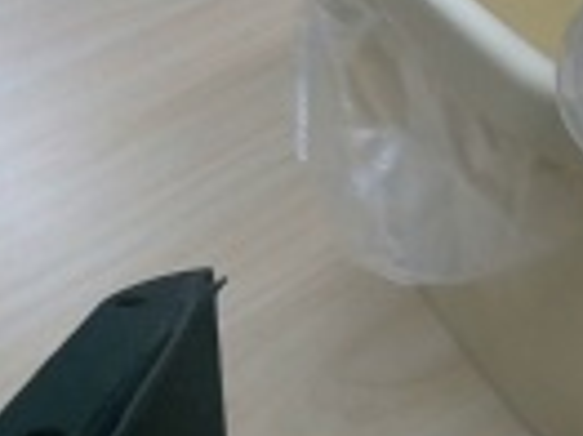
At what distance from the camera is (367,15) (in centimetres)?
24.7

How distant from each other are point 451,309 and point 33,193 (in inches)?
7.33

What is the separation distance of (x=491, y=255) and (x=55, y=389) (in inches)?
5.94

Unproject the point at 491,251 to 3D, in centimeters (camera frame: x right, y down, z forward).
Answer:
(4.6, 0.8, 21.7)

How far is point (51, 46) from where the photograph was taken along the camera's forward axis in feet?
1.540

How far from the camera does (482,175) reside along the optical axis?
0.215 meters

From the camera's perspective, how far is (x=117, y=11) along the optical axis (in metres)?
0.483

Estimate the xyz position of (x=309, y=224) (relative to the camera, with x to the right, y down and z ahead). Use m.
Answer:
(0.008, 0.003, 0.366)

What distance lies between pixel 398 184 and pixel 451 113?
0.040 m

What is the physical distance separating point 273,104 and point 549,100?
242mm

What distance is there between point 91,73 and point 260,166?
10.5 cm

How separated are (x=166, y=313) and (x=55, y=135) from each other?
34.5cm

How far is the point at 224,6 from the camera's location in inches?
18.58

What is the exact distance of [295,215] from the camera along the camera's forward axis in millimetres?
370

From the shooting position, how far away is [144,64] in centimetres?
45.0

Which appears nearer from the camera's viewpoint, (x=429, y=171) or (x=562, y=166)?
(x=562, y=166)

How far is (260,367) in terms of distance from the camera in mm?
326

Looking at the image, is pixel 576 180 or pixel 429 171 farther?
pixel 429 171

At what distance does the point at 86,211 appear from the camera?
1.284 feet

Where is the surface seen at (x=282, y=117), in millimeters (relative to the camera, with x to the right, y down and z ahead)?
(-2, -41, 410)
